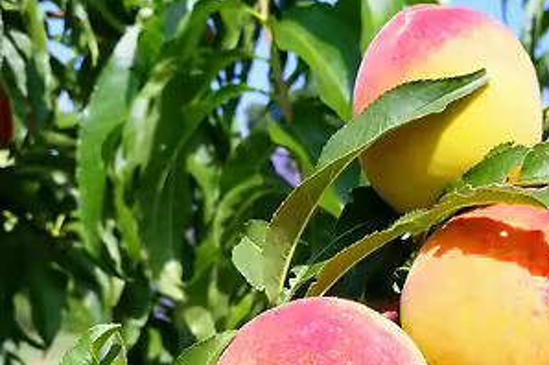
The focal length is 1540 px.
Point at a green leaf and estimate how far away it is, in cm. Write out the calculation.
Position in the image: (349, 152)
Endpoints: (264, 279), (474, 72)
Size in pixels = √((474 - 264)² + (279 - 72)²) = 295 px
Real size ≈ 9.0 cm
Depth = focal length × real size / size in pixels = 1540 × 9.0 / 295 = 47.0 cm
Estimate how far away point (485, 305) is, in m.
0.452
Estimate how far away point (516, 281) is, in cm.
45.0
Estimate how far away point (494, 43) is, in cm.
49.2
